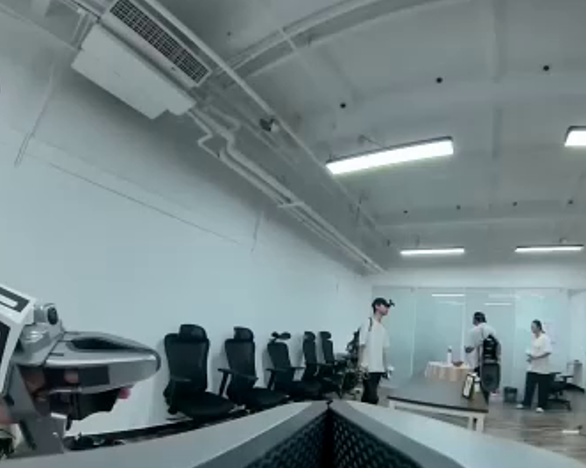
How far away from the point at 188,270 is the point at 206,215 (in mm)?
669

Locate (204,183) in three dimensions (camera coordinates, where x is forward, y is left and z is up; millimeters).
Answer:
(3131, 1035, 599)

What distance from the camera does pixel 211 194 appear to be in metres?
3.192

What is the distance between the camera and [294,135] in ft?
8.402

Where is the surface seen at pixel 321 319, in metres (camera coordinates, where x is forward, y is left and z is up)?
(4.712, -0.503, -1.573)

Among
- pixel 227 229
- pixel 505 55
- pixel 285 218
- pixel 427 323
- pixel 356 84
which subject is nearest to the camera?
pixel 505 55

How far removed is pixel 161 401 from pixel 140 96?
283.7cm

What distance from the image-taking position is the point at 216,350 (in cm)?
292.5

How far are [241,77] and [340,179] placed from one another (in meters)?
2.465

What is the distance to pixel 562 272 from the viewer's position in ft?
12.584

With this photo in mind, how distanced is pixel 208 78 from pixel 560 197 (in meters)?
5.436

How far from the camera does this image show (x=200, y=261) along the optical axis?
2.967 m

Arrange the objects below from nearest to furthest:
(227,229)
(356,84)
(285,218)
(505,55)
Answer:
(505,55) → (356,84) → (227,229) → (285,218)

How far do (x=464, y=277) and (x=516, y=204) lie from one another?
1.926 meters

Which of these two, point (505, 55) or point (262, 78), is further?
point (262, 78)

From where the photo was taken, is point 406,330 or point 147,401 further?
point 406,330

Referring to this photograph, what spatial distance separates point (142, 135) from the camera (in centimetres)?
257.6

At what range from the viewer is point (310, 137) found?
11.936 ft

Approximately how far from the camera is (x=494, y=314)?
4421 millimetres

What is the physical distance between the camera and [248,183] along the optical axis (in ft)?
12.113

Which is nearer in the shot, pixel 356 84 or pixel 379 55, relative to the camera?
pixel 379 55

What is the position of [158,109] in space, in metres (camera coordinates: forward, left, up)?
(2.282, 1.220, 1.142)

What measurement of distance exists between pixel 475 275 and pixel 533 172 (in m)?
2.673
